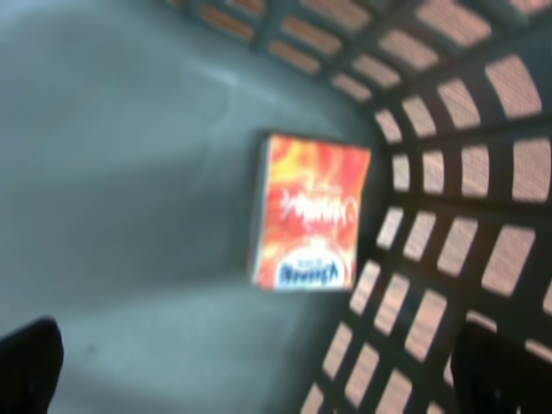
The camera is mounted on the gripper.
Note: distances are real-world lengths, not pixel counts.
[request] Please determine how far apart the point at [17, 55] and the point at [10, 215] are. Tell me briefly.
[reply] ~79mm
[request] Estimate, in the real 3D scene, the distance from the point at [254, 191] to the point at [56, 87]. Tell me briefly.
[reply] Close to 113mm.
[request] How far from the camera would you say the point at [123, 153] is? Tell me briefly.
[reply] About 189mm.
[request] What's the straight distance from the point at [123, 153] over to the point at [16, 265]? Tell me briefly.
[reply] About 79mm, straight-line.
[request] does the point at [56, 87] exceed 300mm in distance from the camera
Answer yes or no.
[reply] No
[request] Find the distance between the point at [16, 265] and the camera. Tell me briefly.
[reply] Approximately 181mm.
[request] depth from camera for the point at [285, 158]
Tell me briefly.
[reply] 190mm.
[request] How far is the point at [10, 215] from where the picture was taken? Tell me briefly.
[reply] The point at [10, 215] sits about 178mm away.
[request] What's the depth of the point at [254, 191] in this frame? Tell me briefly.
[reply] About 206mm.
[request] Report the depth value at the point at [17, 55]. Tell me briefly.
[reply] Roughly 172mm from the viewpoint.
